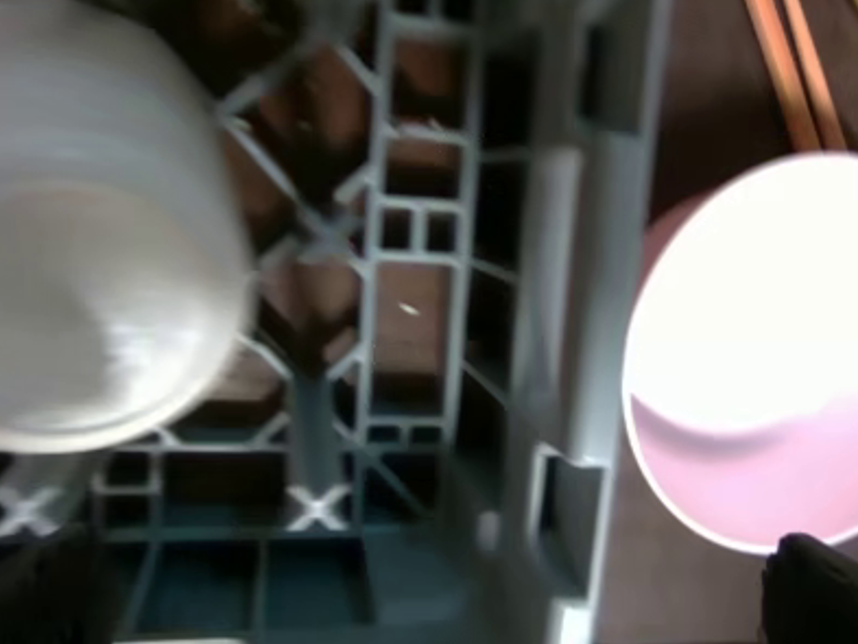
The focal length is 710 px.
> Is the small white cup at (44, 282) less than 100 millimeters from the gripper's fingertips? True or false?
true
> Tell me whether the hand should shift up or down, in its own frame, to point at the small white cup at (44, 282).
up
